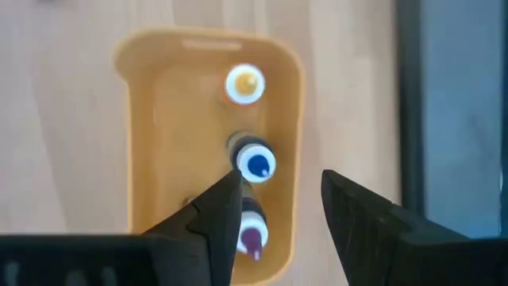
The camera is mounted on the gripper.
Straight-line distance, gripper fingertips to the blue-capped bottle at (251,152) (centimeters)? roughly 8 centimeters
